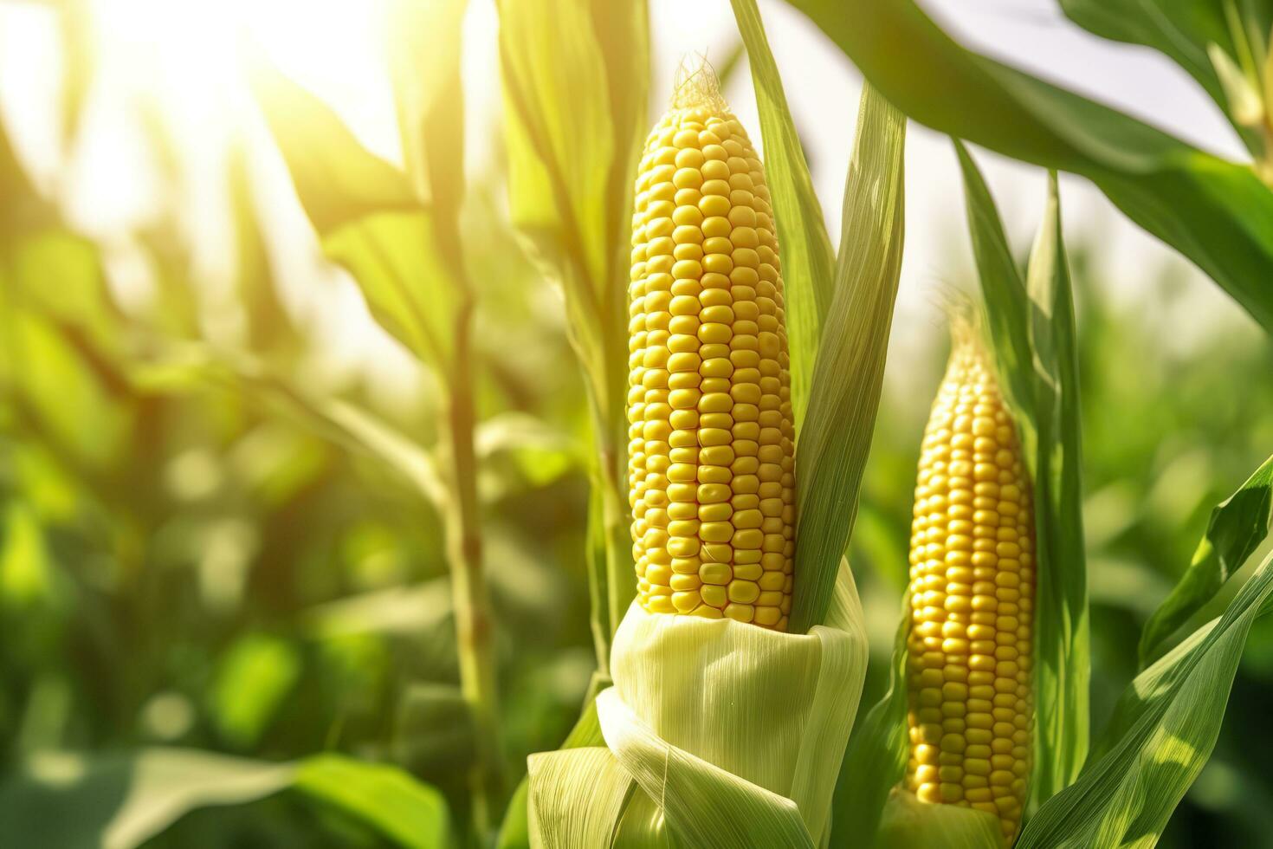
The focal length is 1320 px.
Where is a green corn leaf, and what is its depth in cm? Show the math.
Position in the image: (1051, 467)
Edge pixels: (960, 146), (1072, 778)
Size in pixels = sqrt((1072 - 960)**2 + (778 - 146)**2) = 642 px
Physical size ~ 23.5 cm
Depth = focal length * physical size / size in pixels = 1320 * 23.5 / 642 = 48.3 cm
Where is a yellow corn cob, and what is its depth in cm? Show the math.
Position in the image: (708, 373)
Edge pixels: (696, 75), (715, 618)
Size in pixels = sqrt((715 - 696)**2 + (618 - 75)**2) = 543 px
Physical size ~ 16.3 cm
Depth = focal length * physical size / size in pixels = 1320 * 16.3 / 543 = 39.6 cm
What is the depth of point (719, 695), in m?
0.38
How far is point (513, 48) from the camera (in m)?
0.49
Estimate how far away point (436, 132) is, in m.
0.54
